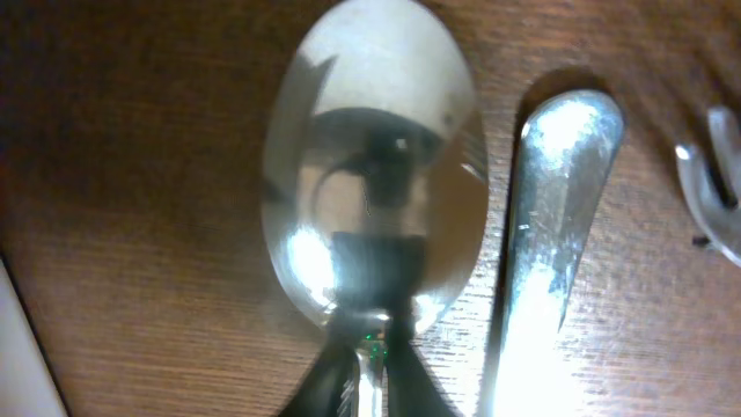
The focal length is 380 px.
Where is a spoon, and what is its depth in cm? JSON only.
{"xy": [376, 198], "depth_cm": 7.6}
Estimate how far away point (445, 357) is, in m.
0.098
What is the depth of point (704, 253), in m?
0.083
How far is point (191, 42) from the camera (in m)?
0.069
